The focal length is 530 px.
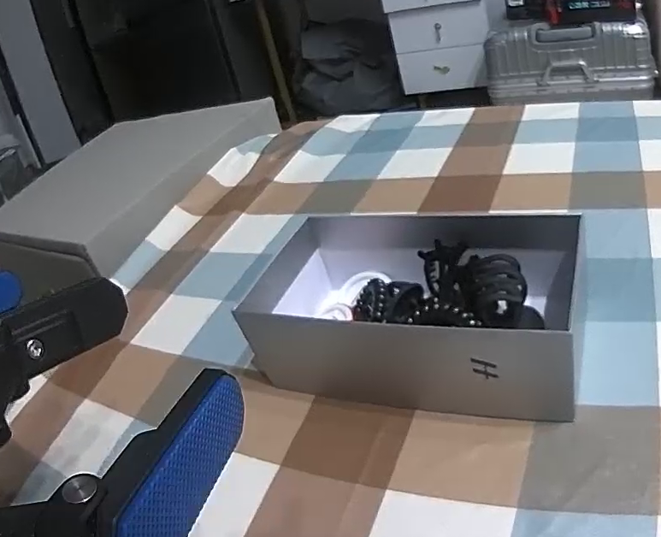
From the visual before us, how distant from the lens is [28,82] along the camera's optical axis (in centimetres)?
269.2

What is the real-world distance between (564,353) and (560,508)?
0.239ft

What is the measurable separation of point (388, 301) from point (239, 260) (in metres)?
0.208

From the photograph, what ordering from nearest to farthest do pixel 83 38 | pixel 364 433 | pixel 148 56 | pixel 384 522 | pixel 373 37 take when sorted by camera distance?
1. pixel 384 522
2. pixel 364 433
3. pixel 373 37
4. pixel 148 56
5. pixel 83 38

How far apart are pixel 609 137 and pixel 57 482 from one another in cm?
56.4

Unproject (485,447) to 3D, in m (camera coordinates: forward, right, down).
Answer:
(0.246, 0.073, 0.091)

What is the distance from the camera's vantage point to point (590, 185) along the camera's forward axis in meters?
0.398

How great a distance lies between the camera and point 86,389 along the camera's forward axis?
38.6cm

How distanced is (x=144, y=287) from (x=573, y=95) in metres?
1.259

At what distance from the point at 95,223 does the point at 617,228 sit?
0.511m

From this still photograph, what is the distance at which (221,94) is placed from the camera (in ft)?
6.879

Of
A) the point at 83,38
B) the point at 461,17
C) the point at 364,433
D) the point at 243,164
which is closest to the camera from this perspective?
the point at 364,433

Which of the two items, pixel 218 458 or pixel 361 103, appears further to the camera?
pixel 361 103

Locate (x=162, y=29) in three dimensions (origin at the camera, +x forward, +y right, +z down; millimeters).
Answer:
(2023, -773, -978)

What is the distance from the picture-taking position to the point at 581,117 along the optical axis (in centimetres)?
50.9

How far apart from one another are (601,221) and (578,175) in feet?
0.256

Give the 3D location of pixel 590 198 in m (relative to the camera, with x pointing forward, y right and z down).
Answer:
(0.383, 0.207, -0.055)

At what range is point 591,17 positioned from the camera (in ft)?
3.784

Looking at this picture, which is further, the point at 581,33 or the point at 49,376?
the point at 581,33

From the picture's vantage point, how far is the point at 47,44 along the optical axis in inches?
96.67

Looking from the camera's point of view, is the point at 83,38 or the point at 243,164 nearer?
the point at 243,164

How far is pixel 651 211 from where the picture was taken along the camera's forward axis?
345 millimetres

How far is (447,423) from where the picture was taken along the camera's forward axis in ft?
0.870
